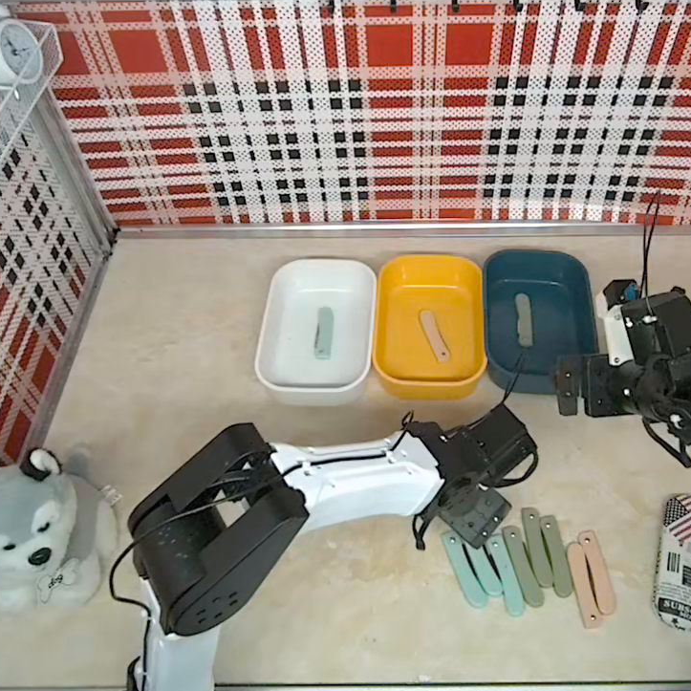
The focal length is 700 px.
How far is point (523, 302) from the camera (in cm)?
112.1
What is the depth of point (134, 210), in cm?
125.5
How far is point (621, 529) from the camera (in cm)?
89.9
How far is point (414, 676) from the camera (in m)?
0.79
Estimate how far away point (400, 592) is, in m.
0.85
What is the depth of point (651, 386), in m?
0.68
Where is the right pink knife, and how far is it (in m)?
(596, 607), 0.826 m
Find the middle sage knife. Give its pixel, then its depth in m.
(535, 550), 0.871 m
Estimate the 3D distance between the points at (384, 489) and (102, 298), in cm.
76.3
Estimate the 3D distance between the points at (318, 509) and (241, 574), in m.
0.07
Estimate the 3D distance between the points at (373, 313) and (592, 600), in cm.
48.0
